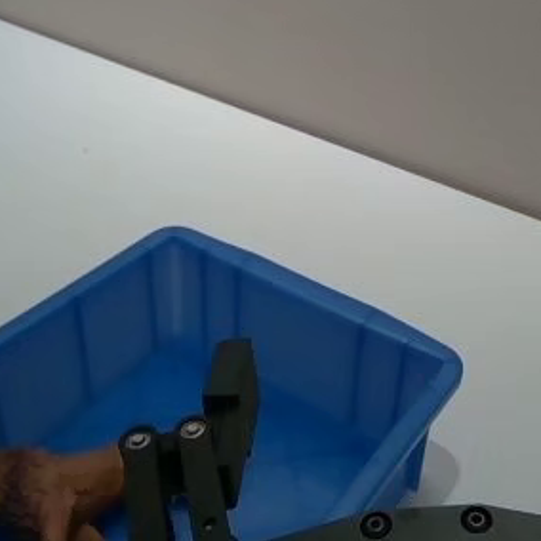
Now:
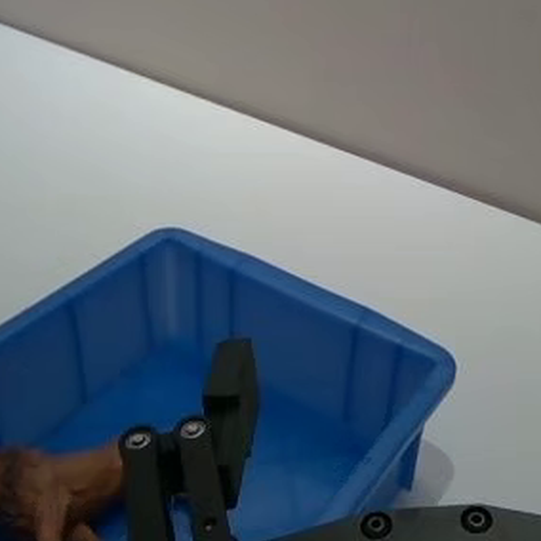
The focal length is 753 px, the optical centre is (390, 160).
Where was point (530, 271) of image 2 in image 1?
[536, 270]
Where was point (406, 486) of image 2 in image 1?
[412, 486]
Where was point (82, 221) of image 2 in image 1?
[87, 220]
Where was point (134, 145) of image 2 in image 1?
[138, 144]
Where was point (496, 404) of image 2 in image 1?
[502, 404]
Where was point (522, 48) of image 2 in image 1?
[528, 46]
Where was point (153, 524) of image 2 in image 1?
on the gripper
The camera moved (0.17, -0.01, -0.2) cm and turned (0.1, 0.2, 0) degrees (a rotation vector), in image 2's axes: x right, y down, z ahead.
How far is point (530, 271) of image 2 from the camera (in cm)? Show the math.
In image 1: (536, 270)
Lens distortion: small
Corrected for the turn = (536, 270) rotated by (-0.1, -0.2, 0) degrees = (533, 271)
Disparity in x = 533 - 530 = 3 px, too small to triangulate
Depth by eye: about 52.2 cm
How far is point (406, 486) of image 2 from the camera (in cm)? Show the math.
In image 1: (412, 486)
Lens distortion: small
Corrected for the turn = (412, 486) rotated by (-0.1, -0.2, 0) degrees = (409, 488)
Disparity in x = 409 - 406 = 3 px, too small to triangulate
Depth by eye: about 35.3 cm
